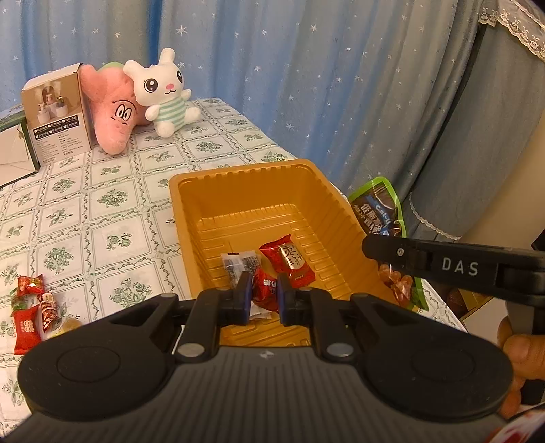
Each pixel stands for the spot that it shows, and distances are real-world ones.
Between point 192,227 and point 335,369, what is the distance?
0.282 m

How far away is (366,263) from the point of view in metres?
0.288

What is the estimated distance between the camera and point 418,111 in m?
0.885

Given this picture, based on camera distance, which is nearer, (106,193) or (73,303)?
(73,303)

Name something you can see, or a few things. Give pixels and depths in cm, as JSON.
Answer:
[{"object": "small red candy", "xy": [266, 295], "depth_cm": 13.1}]

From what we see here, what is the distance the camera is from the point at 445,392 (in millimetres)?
36

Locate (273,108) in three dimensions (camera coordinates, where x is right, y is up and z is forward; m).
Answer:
(0.027, 0.384, 0.860)

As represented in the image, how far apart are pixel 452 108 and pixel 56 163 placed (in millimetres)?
1417

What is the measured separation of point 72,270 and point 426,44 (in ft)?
4.089

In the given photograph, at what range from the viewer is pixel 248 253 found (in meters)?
0.308

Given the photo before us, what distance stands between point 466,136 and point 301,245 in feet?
3.100

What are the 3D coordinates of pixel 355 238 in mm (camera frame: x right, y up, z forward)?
(112, -29, 304)

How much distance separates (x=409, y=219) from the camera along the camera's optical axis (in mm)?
1155

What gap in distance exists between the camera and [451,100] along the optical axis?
2.701 feet

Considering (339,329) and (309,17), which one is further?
(309,17)

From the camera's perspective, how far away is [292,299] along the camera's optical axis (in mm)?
101

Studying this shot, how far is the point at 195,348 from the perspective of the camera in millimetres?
60

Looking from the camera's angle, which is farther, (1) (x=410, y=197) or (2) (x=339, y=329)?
(1) (x=410, y=197)
